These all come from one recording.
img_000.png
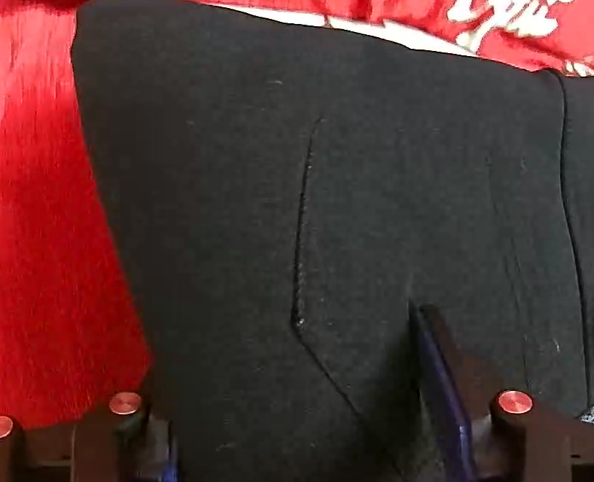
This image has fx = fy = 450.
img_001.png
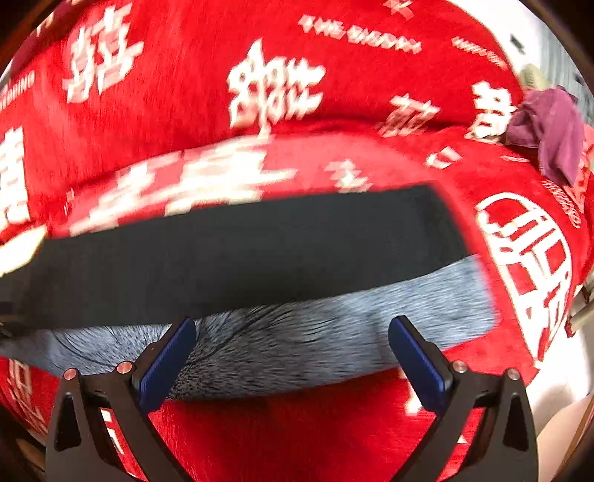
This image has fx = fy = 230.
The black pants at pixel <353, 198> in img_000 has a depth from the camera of 118 millimeters.
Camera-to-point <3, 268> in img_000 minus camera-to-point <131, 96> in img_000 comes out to 104 millimeters.
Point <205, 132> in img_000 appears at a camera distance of 101 millimeters.
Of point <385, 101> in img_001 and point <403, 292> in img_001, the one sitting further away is point <385, 101> in img_001.
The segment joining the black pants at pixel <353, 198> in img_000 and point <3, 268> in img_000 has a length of 194 millimeters.
